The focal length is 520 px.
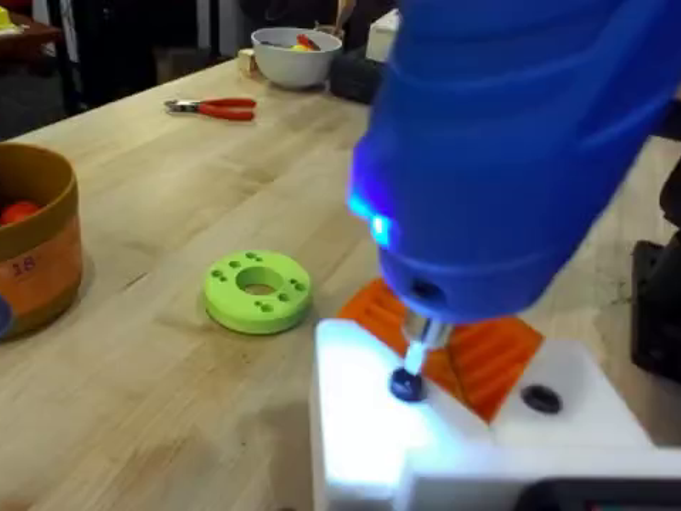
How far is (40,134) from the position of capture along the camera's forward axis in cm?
63.2

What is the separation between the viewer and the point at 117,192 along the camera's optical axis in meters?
0.539

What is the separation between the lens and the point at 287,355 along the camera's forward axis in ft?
1.253

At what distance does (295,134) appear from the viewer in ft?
2.370

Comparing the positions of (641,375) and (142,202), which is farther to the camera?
(142,202)

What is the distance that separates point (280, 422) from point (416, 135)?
0.271 meters

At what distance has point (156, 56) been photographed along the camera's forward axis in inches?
100.90

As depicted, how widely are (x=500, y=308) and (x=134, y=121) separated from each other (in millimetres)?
690

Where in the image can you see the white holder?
(466, 425)

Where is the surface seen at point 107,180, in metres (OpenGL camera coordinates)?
(-0.260, 0.083, -0.556)

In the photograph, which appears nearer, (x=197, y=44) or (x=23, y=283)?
(x=23, y=283)

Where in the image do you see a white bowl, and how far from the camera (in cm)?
[297,53], 80.4 cm

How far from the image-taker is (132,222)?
0.498 meters

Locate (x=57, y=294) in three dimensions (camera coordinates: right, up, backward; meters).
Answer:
(-0.210, -0.029, -0.366)

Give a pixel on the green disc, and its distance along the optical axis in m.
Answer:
(256, 290), 0.431 m

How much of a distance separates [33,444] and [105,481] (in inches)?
2.13

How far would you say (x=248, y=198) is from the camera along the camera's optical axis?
56.4 cm

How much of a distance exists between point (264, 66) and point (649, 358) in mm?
682

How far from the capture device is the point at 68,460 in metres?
0.291

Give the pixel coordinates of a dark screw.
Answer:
(406, 383)

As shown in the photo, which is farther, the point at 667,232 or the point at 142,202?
the point at 667,232
